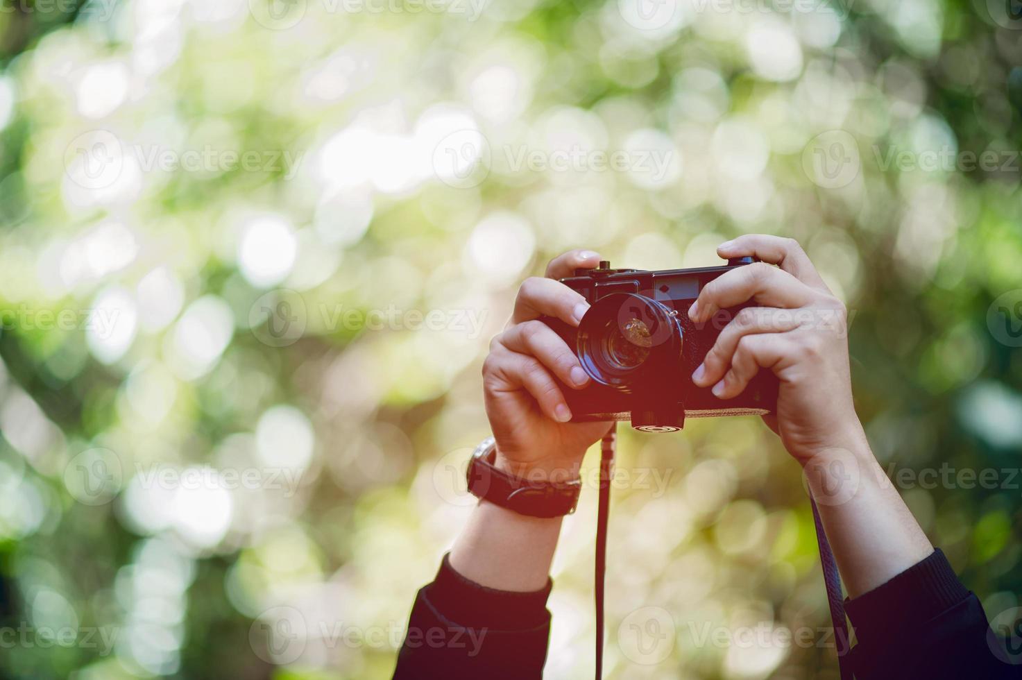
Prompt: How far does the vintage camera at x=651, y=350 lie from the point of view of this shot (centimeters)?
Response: The depth is 48.7 centimeters.

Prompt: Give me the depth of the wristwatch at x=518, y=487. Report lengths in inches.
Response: The wristwatch at x=518, y=487 sits about 20.4 inches away.

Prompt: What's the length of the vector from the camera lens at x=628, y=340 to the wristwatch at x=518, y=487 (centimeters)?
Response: ~10.7 centimeters

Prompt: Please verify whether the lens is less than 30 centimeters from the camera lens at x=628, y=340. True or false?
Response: False

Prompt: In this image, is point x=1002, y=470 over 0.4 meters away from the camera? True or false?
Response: True

